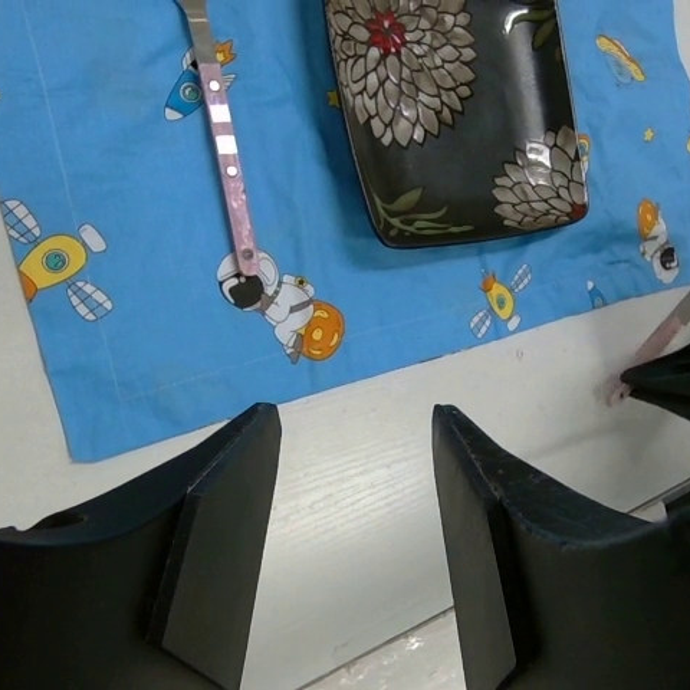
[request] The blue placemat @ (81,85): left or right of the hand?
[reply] Left.
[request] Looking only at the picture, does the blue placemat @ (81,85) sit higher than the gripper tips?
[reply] Yes.
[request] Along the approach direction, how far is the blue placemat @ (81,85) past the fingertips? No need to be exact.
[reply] 20 centimeters.
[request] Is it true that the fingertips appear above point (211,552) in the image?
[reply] Yes.
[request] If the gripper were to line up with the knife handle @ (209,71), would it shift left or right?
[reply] Left.
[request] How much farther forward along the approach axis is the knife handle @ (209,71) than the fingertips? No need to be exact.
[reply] 23 centimeters.
